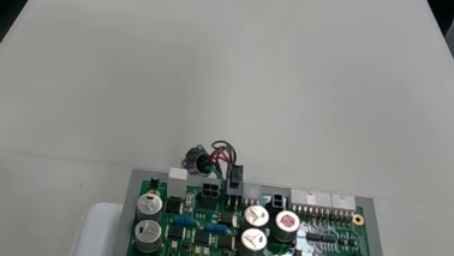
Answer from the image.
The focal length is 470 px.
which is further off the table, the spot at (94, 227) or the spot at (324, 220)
The spot at (324, 220)
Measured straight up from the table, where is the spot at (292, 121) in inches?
0.0 inches
